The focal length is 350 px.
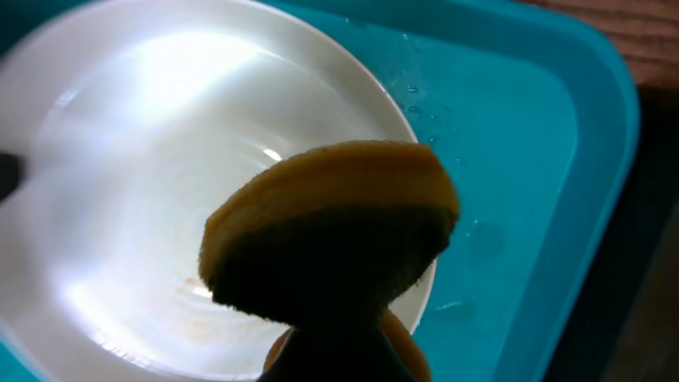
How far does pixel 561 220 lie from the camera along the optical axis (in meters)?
0.151

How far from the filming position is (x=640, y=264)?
0.418ft

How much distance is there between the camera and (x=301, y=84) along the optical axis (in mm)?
137

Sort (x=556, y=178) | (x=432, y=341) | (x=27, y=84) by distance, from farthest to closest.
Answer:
(x=432, y=341) → (x=556, y=178) → (x=27, y=84)

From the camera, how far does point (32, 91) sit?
13.1 cm

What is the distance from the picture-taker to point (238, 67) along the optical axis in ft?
0.446

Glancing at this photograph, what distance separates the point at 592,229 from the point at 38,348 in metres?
0.237

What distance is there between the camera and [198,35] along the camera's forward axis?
0.434ft

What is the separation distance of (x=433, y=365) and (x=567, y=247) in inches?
3.42

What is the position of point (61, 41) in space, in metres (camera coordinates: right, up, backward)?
(-0.103, 0.055, -0.127)

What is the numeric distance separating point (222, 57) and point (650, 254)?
17.7 cm

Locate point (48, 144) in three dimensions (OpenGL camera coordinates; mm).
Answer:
(-117, 18, -138)

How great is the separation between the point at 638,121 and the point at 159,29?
18.7 centimetres

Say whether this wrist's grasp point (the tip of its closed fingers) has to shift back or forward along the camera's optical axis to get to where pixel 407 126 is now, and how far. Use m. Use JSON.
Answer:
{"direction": "forward", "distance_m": 0.043}

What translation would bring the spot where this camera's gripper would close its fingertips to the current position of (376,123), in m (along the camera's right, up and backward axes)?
(0.016, 0.061, -0.044)

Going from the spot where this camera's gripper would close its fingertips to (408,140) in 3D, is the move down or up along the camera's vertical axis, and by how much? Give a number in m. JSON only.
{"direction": "up", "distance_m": 0.055}

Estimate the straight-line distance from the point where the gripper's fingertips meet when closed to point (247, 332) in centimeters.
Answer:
8.0

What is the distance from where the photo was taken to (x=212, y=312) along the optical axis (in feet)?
0.512

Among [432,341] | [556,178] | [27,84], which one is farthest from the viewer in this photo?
[432,341]

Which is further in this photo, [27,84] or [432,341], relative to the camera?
[432,341]

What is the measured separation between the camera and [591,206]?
0.142 meters

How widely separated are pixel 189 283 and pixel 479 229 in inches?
5.28

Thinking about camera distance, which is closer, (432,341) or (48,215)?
(48,215)

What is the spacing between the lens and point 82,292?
15.1 cm

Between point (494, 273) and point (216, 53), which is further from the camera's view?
point (494, 273)

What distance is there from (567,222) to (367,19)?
4.77 inches

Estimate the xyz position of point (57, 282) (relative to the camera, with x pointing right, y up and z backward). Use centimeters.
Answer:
(-12.2, -4.1, -14.9)
